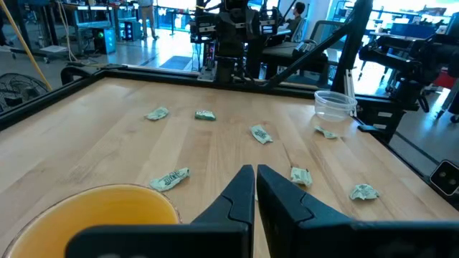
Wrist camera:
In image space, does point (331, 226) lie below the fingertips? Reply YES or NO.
YES
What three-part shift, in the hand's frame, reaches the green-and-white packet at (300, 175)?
Right 98 mm, then down 135 mm, then forward 224 mm
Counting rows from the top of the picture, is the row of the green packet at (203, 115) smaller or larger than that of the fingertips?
Smaller
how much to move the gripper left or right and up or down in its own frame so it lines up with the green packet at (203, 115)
Left 74 mm, then down 88 mm
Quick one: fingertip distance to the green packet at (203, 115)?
Roughly 421 mm
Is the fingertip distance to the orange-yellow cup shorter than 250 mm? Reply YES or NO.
YES
